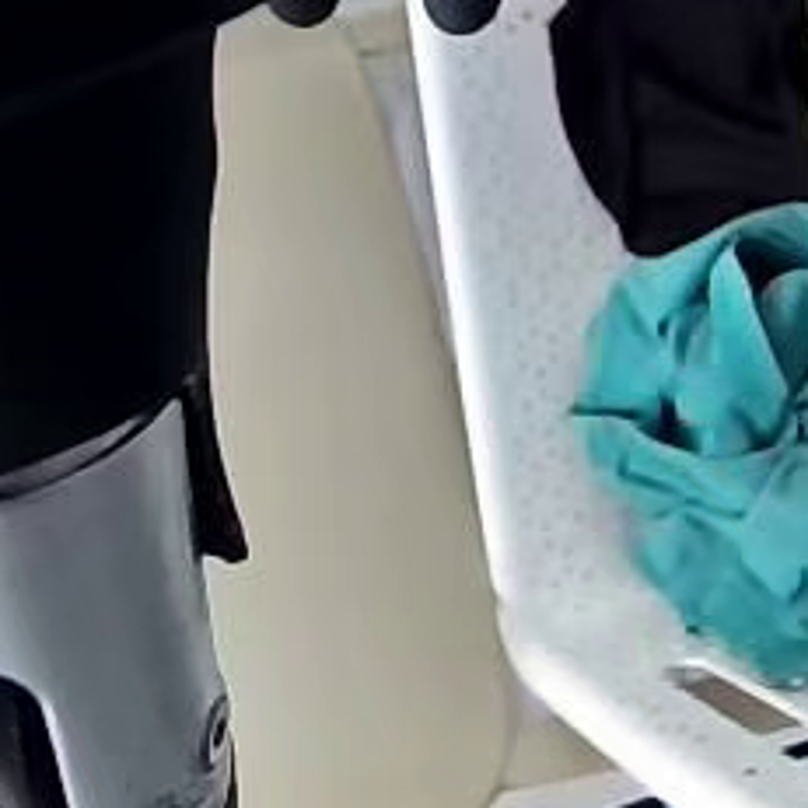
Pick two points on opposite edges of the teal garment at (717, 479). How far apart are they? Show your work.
Physical size ≈ 15.2 cm
Edge pixels: (692, 247), (736, 650)
Size in the image = √((736 − 692)² + (650 − 247)²) = 405 px
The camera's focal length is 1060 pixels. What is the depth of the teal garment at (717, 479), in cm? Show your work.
Depth = focal length × physical size ÷ size in the image = 1060 × 15.2 ÷ 405 = 39.8 cm
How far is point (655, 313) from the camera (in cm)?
42.0
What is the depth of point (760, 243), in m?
0.391
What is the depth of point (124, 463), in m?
0.063
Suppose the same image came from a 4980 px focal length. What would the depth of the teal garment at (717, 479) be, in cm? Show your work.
Depth = focal length × physical size ÷ size in the image = 4980 × 15.2 ÷ 405 = 186.9 cm
